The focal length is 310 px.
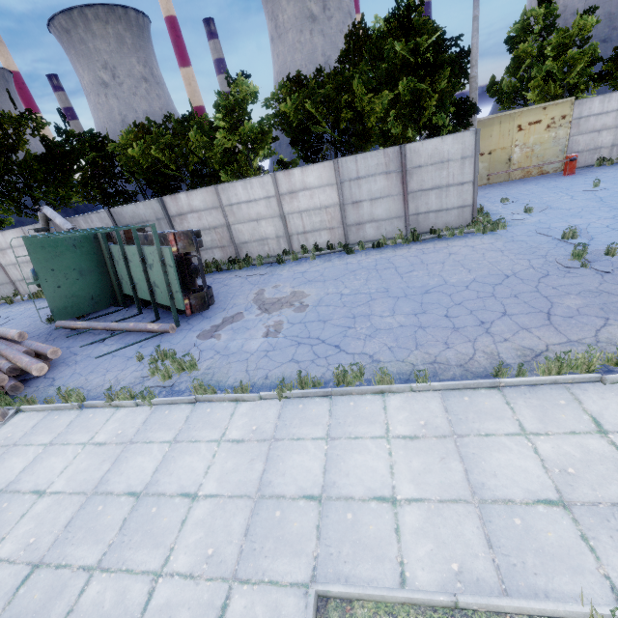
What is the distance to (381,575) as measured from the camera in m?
3.49

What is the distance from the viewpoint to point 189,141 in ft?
54.5

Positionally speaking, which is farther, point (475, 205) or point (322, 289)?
point (475, 205)

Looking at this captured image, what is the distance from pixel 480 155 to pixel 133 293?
69.4ft

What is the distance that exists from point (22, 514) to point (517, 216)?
691 inches

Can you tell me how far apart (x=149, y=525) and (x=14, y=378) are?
25.2ft

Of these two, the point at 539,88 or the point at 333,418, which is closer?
the point at 333,418

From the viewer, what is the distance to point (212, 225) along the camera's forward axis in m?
15.1

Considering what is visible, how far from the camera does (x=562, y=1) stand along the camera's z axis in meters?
63.5

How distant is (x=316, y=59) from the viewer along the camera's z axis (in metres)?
70.6

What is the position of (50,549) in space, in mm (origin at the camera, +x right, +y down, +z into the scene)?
(-3772, 3518, 4512)

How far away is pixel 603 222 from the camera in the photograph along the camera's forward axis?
432 inches

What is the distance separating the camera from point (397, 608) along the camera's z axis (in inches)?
127

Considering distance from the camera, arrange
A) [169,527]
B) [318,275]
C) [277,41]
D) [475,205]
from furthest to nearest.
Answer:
[277,41]
[475,205]
[318,275]
[169,527]

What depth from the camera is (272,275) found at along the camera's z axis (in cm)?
1303

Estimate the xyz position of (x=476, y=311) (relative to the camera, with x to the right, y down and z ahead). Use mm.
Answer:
(4172, 60, 7695)

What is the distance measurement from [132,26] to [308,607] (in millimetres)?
115681

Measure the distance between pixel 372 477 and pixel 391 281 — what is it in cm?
686

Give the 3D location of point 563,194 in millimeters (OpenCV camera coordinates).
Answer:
(12287, -5526, 14922)

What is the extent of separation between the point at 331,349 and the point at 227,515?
405 cm

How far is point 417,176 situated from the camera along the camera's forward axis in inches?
506

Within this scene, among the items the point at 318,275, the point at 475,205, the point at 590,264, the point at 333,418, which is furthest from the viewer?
the point at 475,205

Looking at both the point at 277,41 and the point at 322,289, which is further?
the point at 277,41
